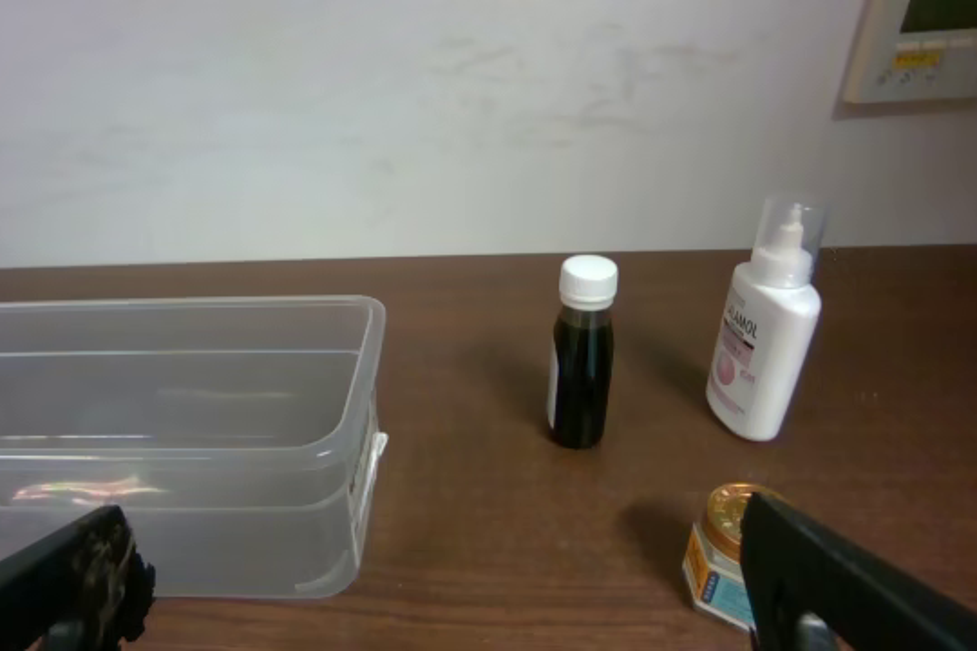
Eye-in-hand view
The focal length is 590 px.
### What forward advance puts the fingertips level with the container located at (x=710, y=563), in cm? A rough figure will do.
11 cm

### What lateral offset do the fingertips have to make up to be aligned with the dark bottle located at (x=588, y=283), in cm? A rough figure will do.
right 9 cm

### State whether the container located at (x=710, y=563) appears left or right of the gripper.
right

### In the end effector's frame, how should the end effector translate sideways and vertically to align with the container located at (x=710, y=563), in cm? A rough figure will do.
right 12 cm; down 12 cm

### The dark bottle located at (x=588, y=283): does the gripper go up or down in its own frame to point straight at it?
down

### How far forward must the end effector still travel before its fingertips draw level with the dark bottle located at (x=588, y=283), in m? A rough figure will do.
0.22 m

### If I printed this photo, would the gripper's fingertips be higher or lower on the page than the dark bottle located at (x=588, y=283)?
lower

